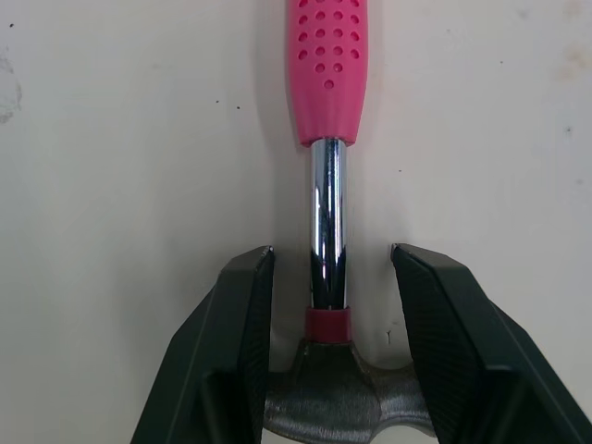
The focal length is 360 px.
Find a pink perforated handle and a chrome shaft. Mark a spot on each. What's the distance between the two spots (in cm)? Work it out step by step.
Pink perforated handle: at (327, 30), depth ≈ 9.2 cm
Chrome shaft: at (327, 240), depth ≈ 9.9 cm
Gap in the image plane ≈ 5.4 cm
Depth gap = 9.9 - 9.2 = 0.7 cm
Total distance = √(gap in the image plane² + depth gap²) = √(5.4² + 0.7²) = 5.4 cm
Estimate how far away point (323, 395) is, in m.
0.09
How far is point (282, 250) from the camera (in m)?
0.10
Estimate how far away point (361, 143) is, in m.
0.10
